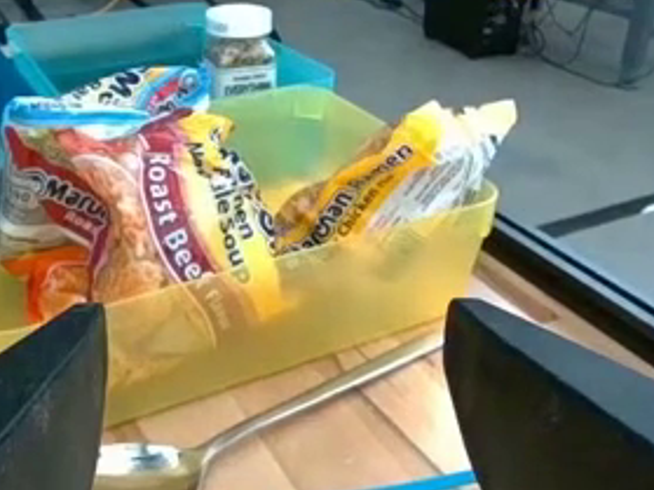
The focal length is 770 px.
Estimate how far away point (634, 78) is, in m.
2.96
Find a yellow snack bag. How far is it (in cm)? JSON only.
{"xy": [416, 174], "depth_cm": 33.0}
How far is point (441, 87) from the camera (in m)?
3.01
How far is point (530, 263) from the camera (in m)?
0.42
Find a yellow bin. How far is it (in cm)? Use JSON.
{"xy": [373, 284], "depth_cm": 34.5}
